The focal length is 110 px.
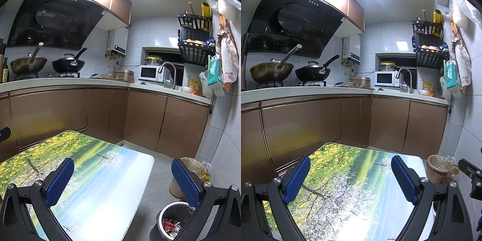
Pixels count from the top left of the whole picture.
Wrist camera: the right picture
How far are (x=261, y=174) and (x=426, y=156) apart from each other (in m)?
1.501

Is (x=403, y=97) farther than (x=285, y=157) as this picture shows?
Yes

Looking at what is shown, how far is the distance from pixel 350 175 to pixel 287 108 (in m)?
0.408

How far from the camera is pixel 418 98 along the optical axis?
3.580ft

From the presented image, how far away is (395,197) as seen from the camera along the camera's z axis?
312mm

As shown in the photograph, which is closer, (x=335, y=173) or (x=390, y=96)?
(x=335, y=173)

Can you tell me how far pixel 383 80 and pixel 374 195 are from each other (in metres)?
1.703

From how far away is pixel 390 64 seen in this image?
165.3 centimetres

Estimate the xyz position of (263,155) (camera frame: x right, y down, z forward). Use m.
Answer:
(-0.420, 0.148, 0.339)

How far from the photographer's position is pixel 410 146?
1232 millimetres

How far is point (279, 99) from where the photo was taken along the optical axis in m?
0.392

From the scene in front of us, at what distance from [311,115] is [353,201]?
1.567ft

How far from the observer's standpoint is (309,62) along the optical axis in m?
0.825

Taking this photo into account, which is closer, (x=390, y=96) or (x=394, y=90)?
(x=390, y=96)

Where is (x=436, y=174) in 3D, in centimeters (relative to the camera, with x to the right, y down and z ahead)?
(62.4, 42.4, 70.5)

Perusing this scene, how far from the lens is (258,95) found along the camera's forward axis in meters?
0.295

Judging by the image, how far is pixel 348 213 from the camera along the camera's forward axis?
0.247 m
